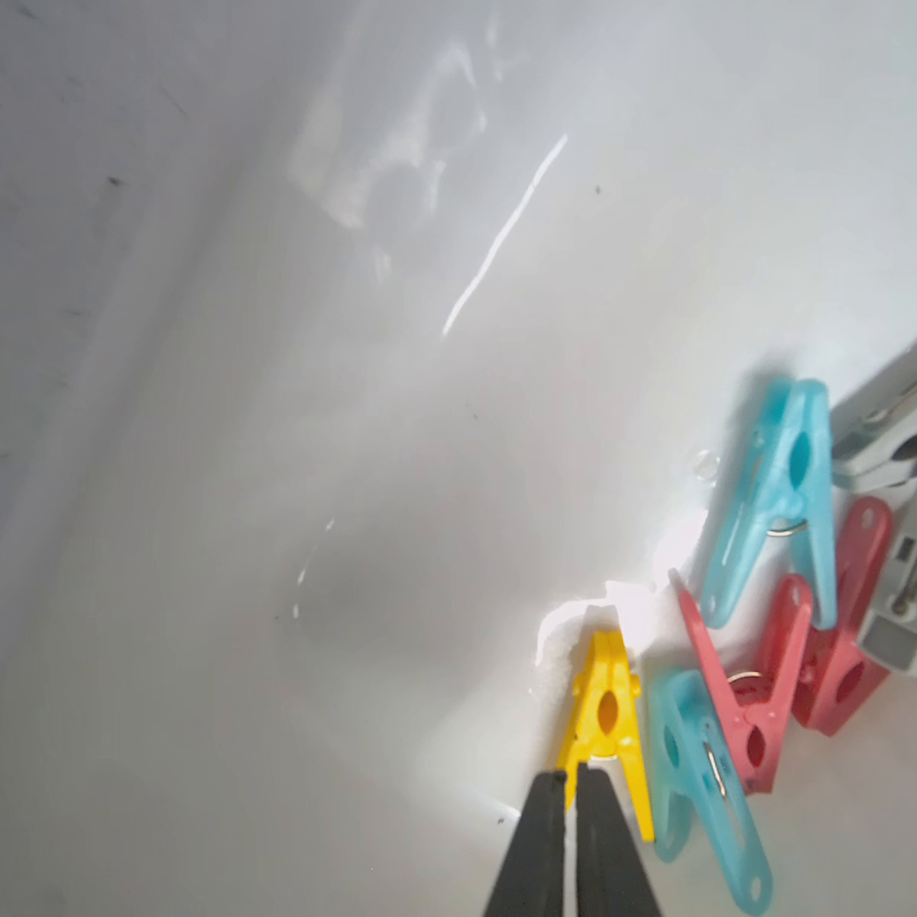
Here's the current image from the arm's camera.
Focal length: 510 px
> For the longest reach from an image edge to the red clothespin @ (845, 676), should the arm enter from the left or right edge?
left
> To make space for a caption beside the red clothespin @ (845, 676), away from the yellow clothespin @ (605, 689), should the image be padded on the right or left edge?
right
